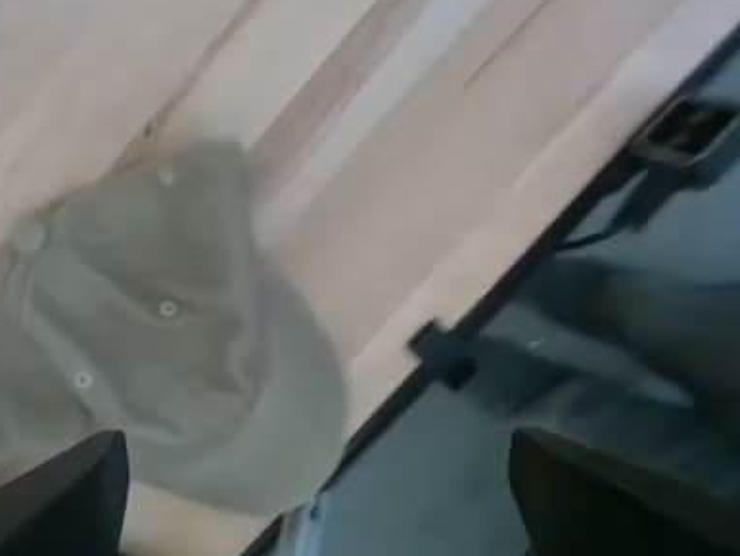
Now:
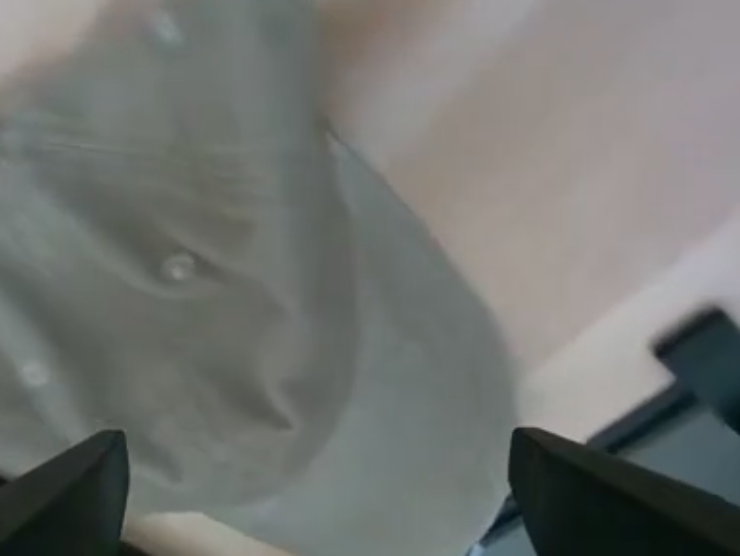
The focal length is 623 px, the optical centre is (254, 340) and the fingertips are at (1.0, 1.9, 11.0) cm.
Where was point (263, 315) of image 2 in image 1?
[223, 332]
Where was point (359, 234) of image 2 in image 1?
[265, 288]
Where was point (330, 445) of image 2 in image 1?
[258, 409]
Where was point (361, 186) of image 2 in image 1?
[261, 263]
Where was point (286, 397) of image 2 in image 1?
[244, 377]
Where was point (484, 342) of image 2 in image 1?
[324, 349]
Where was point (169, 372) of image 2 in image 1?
[165, 370]
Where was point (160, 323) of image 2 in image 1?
[159, 341]
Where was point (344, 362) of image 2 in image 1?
[267, 357]
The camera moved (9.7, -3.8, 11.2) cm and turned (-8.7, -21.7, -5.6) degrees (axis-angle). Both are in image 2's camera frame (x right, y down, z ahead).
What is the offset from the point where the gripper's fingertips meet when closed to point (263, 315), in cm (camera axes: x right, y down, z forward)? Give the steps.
Same point in image 1: (223, 332)
Lens distortion: small
Without the rotation = (223, 332) rotated by (8.7, 21.7, 5.6) degrees = (474, 241)
Shift in x = 474 - 263 = 211 px
Pixels from centre = 474 - 254 = 220 px
Depth = (focal length × move right - pixels from centre × move ahead) / shift = (623 × 9.7 - 220 × 11.2) / 211 = (6043.1 - 2464) / 211 = 3579.1 / 211 = 17.0 cm
Right of the camera = (x - centre x) × depth / focal length = (263 - 254) × 17.0 / 623 = 0.2 cm
Down from the camera = (y - centre y) × depth / focal length = (315 - 340) × 17.0 / 623 = -0.7 cm
From the fingertips = (right, down, depth) - fingertips = (0.2, -0.7, 17.0) - (1.0, 1.9, 11.0) = (-0.8, -2.6, 6.0) cm
If I closed now, would that point be between the fingertips? no
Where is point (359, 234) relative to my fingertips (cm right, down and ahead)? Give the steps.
Same point in image 1: (265, 288)
Lens distortion: small
Without the rotation = (265, 288) rotated by (8.7, 21.7, 5.6) degrees = (529, 195)
Shift in x = 529 - 359 = 170 px
Pixels from centre = 529 - 254 = 275 px
Depth = (focal length × move right - pixels from centre × move ahead) / shift = (623 × 9.7 - 275 × 11.2) / 170 = (6043.1 - 3080) / 170 = 2963.1 / 170 = 17.4 cm
Right of the camera = (x - centre x) × depth / focal length = (359 - 254) × 17.4 / 623 = 2.9 cm
Down from the camera = (y - centre y) × depth / focal length = (234 - 340) × 17.4 / 623 = -3.0 cm
From the fingertips = (right, down, depth) - fingertips = (2.9, -3.0, 17.4) - (1.0, 1.9, 11.0) = (1.9, -4.9, 6.4) cm
If I closed now, would that point be between the fingertips? no
